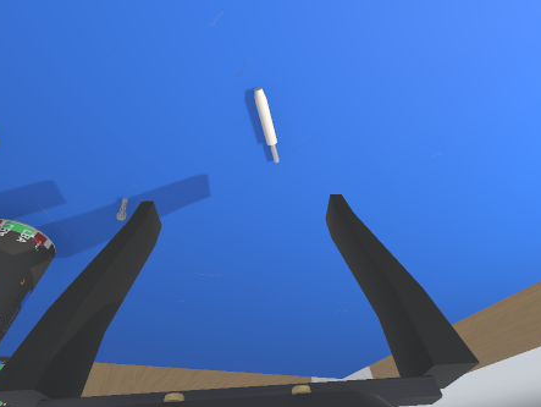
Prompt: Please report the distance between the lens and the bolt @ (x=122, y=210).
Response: roughly 220 mm

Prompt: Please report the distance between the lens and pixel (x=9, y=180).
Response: roughly 194 mm

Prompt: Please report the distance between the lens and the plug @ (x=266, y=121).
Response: roughly 177 mm

